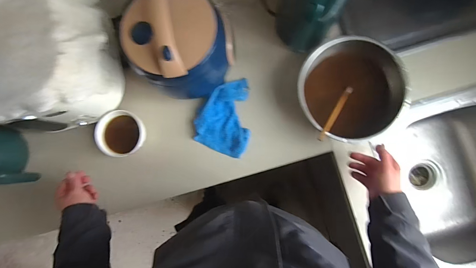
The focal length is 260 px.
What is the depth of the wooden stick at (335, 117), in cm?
57.1
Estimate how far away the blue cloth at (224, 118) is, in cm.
63.7
